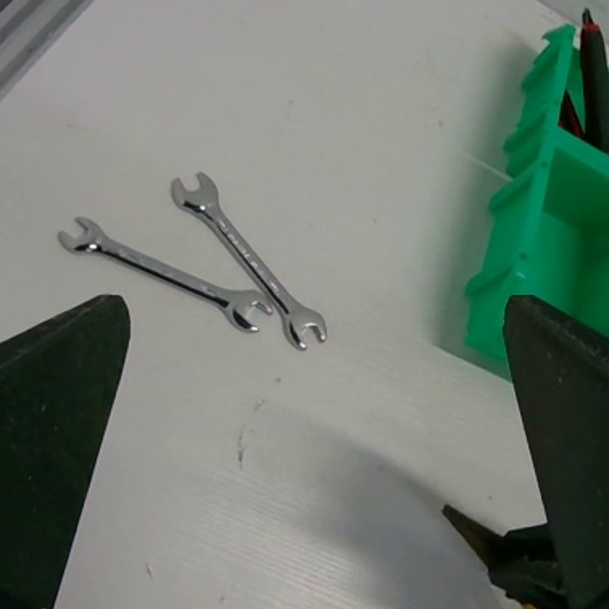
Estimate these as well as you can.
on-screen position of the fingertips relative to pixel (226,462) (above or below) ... above
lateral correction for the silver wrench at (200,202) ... left by 9 centimetres
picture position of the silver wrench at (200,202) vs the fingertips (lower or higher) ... higher
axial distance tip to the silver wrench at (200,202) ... 23 centimetres
